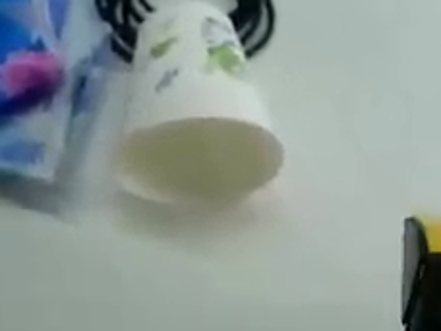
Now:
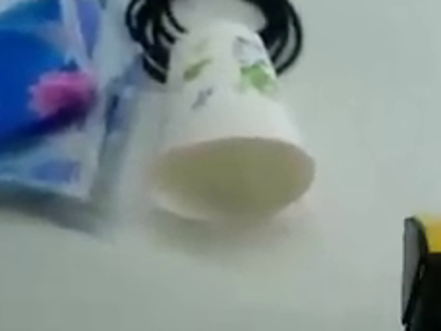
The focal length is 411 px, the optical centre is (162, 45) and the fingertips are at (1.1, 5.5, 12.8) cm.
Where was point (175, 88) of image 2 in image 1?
[140, 67]
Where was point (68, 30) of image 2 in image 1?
[36, 9]
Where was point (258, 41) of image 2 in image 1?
[227, 22]
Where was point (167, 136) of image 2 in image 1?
[131, 116]
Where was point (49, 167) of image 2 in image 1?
[15, 148]
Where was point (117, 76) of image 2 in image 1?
[85, 57]
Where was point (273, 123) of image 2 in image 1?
[240, 105]
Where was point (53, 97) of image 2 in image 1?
[20, 77]
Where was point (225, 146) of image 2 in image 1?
[190, 126]
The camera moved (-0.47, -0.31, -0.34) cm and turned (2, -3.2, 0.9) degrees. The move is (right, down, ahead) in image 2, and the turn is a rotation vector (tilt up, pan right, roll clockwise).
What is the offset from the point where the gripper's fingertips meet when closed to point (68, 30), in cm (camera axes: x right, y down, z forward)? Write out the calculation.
In image 1: (36, 9)
Lens distortion: small
With the camera's turn undone = (36, 9) rotated by (-2, 3.2, -0.9) degrees = (61, 26)
Parallax in x = 61 - 68 = -7 px, too small to triangulate
Depth by eye ~ 22.9 cm
Right of the camera = (x - centre x) * depth / focal length = (68 - 162) * 22.9 / 411 = -5.2 cm
Down from the camera = (y - centre y) * depth / focal length = (30 - 45) * 22.9 / 411 = -0.8 cm
From the fingertips = (right, down, depth) - fingertips = (-5.2, -0.8, 22.9) - (1.1, 5.5, 12.8) = (-6.3, -6.3, 10.1) cm
Between the fingers? no
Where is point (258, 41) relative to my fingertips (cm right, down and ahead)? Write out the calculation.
In image 1: (227, 22)
Lens distortion: small
With the camera's turn undone = (227, 22) rotated by (-2, 3.2, -0.9) degrees = (250, 35)
Parallax in x = 250 - 258 = -8 px, too small to triangulate
Depth by eye ~ 20.3 cm
Right of the camera = (x - centre x) * depth / focal length = (258 - 162) * 20.3 / 411 = 4.7 cm
Down from the camera = (y - centre y) * depth / focal length = (41 - 45) * 20.3 / 411 = -0.2 cm
From the fingertips = (right, down, depth) - fingertips = (4.7, -0.2, 20.3) - (1.1, 5.5, 12.8) = (3.6, -5.7, 7.5) cm
Between the fingers? no
